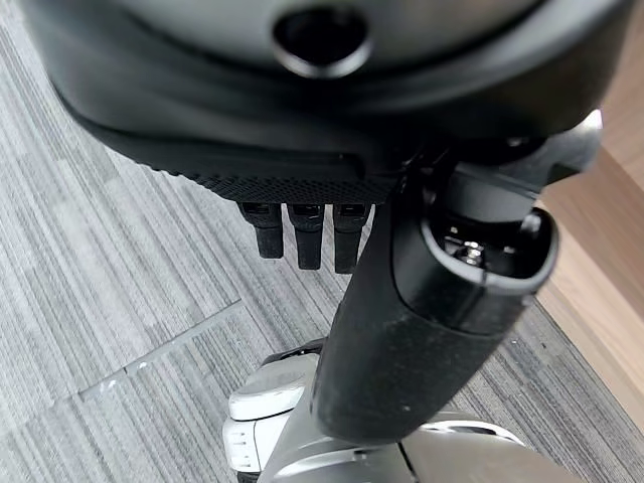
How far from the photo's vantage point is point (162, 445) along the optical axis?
0.326 meters

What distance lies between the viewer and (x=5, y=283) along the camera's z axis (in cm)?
35.0

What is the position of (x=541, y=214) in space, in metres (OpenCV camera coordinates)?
(0.041, -0.008, 0.061)

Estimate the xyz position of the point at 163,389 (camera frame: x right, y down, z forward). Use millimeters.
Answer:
(-192, 152, 337)

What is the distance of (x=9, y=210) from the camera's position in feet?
1.206

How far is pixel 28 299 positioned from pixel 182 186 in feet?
0.706

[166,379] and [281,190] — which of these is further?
[166,379]

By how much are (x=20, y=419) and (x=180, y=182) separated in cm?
31.5

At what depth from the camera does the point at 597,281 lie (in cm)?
34.8

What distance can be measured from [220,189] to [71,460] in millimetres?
421

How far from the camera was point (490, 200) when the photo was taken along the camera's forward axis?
2.23 inches

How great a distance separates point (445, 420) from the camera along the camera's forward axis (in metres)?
0.157

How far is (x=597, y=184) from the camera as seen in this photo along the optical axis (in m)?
0.366

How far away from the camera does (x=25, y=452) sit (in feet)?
1.039

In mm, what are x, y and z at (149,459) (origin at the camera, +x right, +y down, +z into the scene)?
(-199, 219, 322)

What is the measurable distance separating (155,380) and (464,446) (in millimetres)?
339

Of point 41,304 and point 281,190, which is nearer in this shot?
point 281,190

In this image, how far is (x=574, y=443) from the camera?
13.63 inches

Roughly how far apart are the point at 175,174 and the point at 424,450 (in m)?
0.132

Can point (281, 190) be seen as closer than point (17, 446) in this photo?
Yes

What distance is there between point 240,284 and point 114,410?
7.39 inches
